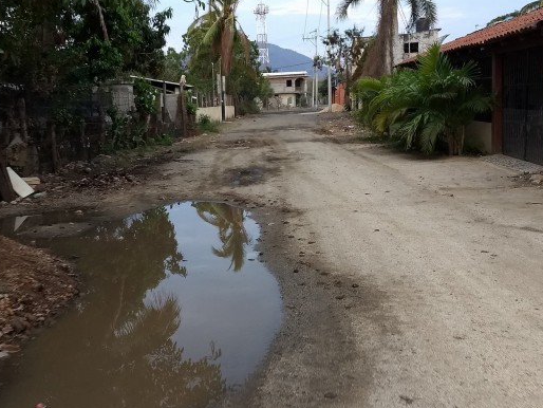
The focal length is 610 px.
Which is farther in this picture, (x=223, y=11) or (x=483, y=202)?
(x=223, y=11)

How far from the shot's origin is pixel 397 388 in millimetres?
3716

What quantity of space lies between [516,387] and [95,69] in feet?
45.2

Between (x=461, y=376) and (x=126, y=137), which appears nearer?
(x=461, y=376)

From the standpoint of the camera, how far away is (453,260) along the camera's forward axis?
21.0 feet

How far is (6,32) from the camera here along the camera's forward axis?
41.1ft

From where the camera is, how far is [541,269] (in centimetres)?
602

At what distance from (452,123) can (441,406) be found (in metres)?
12.3

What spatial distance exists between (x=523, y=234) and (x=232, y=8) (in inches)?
1132

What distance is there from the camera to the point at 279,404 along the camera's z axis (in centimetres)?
356

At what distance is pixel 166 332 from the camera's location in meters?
4.80

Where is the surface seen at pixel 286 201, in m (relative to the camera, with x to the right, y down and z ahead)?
(0.25, -0.05, 10.08)

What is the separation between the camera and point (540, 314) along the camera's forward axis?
15.9 ft

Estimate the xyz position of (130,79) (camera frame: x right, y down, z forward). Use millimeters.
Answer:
(-4362, -3843, 18490)

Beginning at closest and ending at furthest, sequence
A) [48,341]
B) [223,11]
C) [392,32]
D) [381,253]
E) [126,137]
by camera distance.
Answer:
[48,341]
[381,253]
[126,137]
[392,32]
[223,11]

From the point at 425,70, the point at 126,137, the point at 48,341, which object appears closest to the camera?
the point at 48,341

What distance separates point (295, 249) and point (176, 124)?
1794 cm

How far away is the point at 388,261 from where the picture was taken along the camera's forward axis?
6430 millimetres

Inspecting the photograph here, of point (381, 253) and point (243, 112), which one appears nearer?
point (381, 253)

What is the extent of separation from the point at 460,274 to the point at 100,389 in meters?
3.58

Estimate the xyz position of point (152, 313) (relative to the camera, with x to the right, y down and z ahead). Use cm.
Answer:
(-103, 95, 524)

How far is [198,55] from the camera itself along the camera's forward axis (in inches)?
1477

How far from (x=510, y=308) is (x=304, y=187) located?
661 cm
